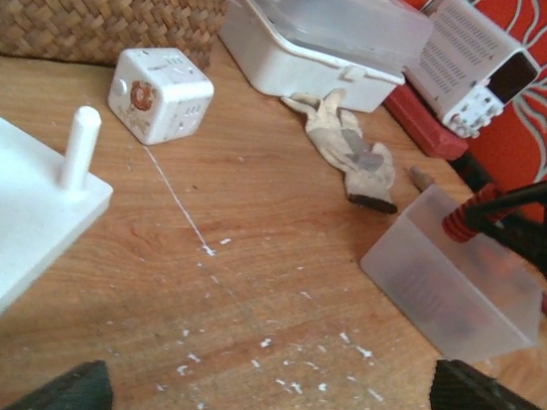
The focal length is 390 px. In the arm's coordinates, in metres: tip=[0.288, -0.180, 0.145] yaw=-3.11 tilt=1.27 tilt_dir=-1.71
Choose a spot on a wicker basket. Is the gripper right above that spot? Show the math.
Wicker basket: at (61, 30)
Going straight down, the gripper lands: below the picture
Gap right in the picture ≈ -0.142 m
Gap up in the picture ≈ 0.285 m
Picture right, in the arm's axes = (cos(yaw), sin(yaw)) = (cos(-3.11), sin(-3.11)) = (-1.000, -0.032)
Picture up, in the arm's axes = (-sin(yaw), cos(yaw)) = (0.032, -1.000)
Move = gap right × picture right + gap up × picture up = -0.142 × (-1.000, -0.032) + 0.285 × (0.032, -1.000) = (0.151, -0.280) m
New position = tip + move = (0.288, -0.180) + (0.151, -0.280) = (0.439, -0.460) m
Length of the move = √(0.151² + (-0.280)²) = 0.318 m
Lined up (within 0.02 m)? 0.318 ≥ 0.02, so no
